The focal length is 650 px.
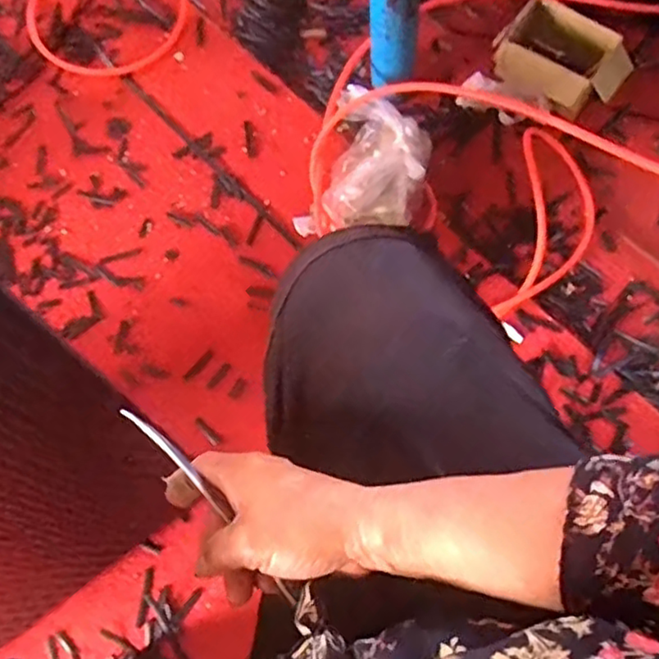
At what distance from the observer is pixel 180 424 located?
822 mm

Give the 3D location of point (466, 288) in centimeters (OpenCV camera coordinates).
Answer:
(8.7, -2.6, 40.9)

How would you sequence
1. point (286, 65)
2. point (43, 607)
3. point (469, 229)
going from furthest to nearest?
point (286, 65) → point (469, 229) → point (43, 607)

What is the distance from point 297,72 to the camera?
3.201 ft

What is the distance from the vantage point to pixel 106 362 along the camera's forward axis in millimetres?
846

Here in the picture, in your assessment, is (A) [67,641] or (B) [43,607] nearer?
(B) [43,607]

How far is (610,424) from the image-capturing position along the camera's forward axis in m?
0.781

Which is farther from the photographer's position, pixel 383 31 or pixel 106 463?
pixel 383 31

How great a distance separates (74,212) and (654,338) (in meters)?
0.797

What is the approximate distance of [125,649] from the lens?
29.10 inches

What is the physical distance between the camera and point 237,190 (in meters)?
0.905

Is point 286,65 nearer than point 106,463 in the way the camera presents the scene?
No

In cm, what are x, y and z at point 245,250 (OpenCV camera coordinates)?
(-11.5, -10.9, 88.7)

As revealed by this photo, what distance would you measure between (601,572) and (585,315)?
60.9cm

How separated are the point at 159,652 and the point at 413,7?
32.46 inches

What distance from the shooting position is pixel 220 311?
862mm

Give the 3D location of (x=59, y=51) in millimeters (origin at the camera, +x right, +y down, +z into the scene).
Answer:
(-415, -427, 993)

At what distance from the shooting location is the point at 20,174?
93.9 centimetres

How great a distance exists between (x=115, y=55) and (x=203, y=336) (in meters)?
0.471

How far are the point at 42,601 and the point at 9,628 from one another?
0.098ft

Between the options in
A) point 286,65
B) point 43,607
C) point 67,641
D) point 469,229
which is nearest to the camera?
point 43,607

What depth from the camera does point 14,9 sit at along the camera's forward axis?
1014mm

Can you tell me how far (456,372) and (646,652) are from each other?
0.497 feet
